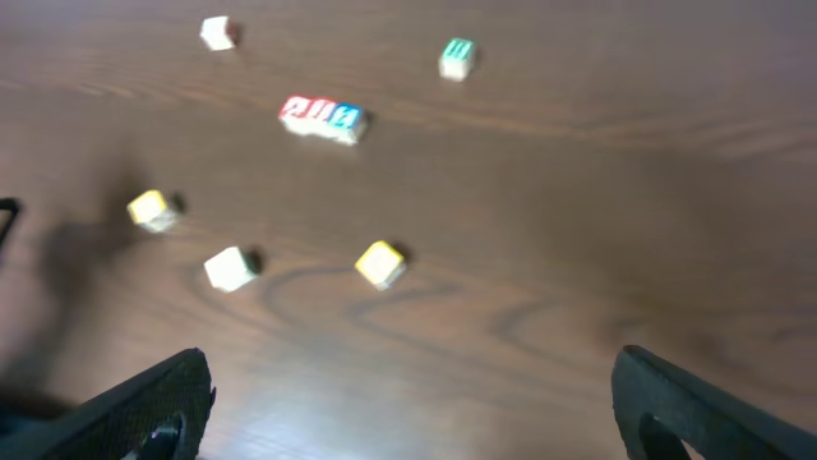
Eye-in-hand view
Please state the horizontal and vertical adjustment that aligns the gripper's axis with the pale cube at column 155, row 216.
left 27.5 cm; down 10.4 cm

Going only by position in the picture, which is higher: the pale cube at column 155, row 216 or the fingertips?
the pale cube at column 155, row 216

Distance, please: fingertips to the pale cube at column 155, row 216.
44.9 cm

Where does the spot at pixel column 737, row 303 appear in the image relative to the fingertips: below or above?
above

